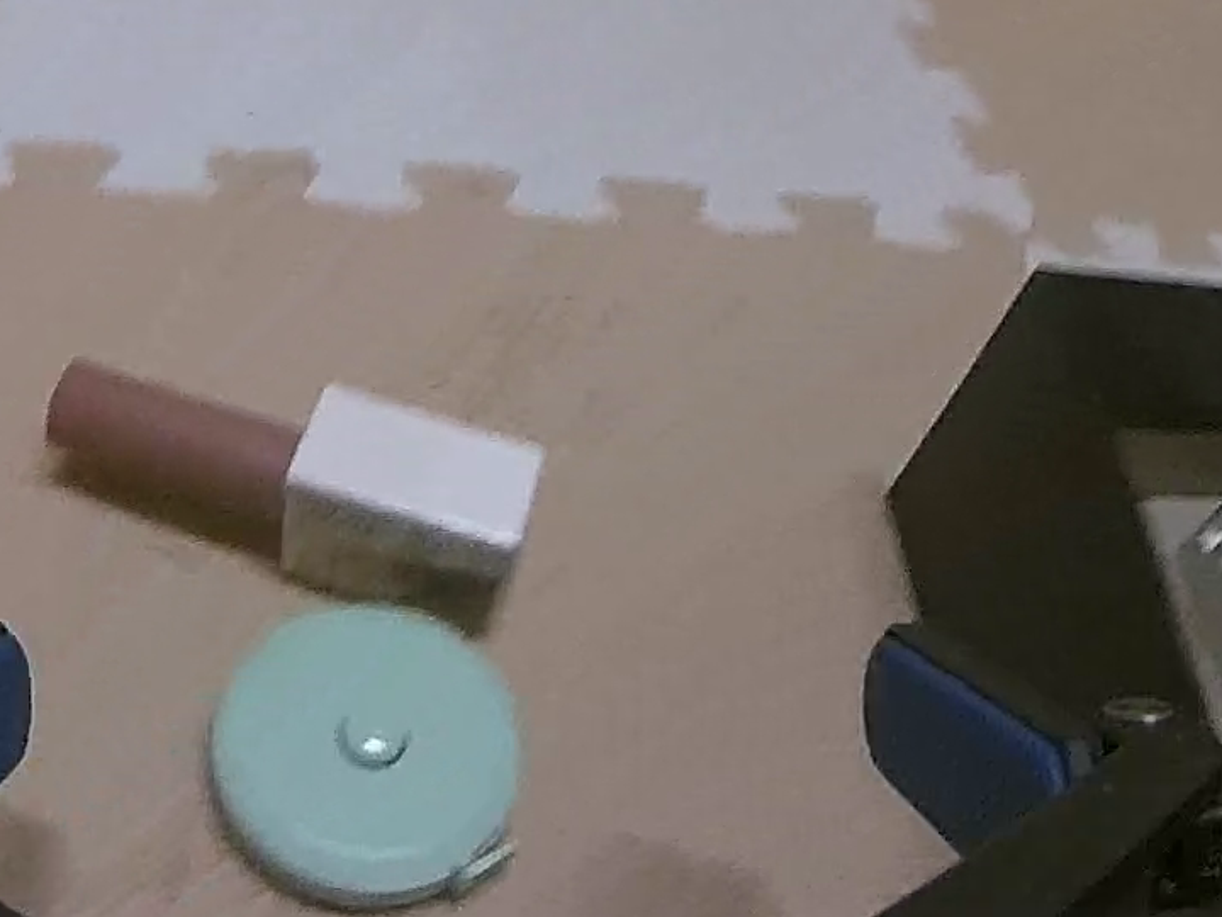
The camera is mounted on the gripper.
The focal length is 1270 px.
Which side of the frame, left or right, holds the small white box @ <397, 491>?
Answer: Left
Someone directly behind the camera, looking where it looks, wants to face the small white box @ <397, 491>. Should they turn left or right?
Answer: Left
